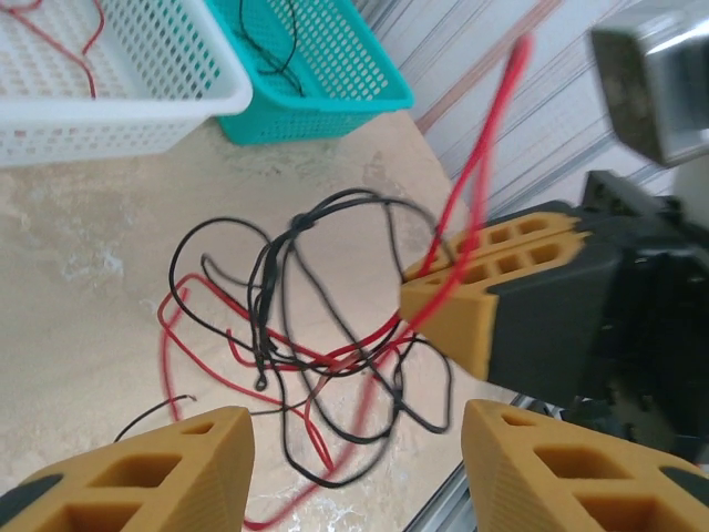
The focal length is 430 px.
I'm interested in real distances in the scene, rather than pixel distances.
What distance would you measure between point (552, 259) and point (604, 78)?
0.062m

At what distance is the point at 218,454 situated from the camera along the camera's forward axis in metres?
0.073

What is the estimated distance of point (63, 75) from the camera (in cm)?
37.4

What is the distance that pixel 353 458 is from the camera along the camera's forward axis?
14.80 inches

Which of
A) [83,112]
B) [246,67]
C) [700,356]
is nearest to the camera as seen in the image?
[700,356]

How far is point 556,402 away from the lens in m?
0.150

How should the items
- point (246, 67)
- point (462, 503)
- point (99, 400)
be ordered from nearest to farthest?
1. point (99, 400)
2. point (246, 67)
3. point (462, 503)

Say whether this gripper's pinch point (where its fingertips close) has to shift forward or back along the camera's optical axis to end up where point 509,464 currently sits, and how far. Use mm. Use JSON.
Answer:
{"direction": "back", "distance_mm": 27}

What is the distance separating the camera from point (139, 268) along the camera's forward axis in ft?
1.118

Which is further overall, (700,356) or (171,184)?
(171,184)

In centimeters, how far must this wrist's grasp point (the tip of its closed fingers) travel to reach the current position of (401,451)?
35.1

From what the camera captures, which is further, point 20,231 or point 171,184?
point 171,184

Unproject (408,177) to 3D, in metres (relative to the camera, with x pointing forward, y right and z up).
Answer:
(0.663, 0.089, 0.131)

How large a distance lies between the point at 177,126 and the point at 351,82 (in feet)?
1.026

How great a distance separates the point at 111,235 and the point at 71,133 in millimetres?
82

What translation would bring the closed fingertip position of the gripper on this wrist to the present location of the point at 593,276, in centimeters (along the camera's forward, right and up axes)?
(3.3, 7.1, 3.0)

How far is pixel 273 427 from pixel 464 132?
2.100 ft

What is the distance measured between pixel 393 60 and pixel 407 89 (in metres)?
0.342

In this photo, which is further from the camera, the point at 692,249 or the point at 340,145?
the point at 340,145

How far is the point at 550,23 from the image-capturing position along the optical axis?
66.5cm

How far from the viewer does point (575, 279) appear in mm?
127

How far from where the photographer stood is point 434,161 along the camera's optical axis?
0.746m

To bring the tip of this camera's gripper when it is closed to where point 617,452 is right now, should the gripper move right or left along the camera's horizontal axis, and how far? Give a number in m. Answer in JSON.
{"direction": "right", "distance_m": 0.041}

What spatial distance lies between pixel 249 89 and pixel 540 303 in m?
0.312

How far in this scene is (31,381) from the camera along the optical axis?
0.265 m

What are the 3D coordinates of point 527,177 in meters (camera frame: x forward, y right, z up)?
(0.736, 0.304, 0.146)

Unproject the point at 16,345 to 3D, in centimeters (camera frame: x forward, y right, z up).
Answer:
(26.9, -21.1, -5.2)
